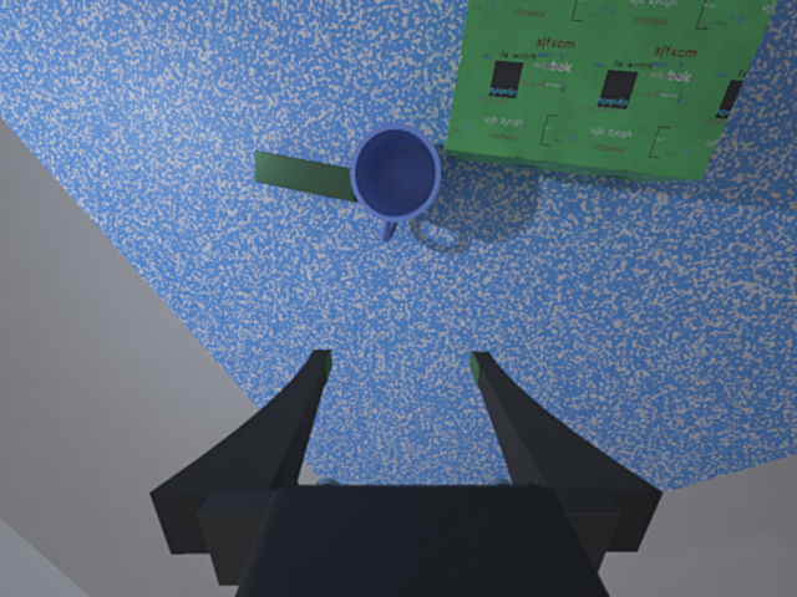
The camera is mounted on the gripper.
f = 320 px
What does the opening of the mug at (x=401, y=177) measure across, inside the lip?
around 79mm

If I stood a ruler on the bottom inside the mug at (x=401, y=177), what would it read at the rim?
around 68mm

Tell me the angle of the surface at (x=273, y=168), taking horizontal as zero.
around 0 deg

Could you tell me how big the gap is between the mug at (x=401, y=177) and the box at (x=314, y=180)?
around 6mm

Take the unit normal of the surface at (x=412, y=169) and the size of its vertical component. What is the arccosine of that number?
around 0 deg

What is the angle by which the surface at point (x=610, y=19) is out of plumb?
around 90 deg

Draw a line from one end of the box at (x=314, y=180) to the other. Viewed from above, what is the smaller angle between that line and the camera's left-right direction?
around 10 deg

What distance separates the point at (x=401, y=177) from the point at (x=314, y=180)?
around 100mm

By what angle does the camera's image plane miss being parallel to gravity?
around 68 deg

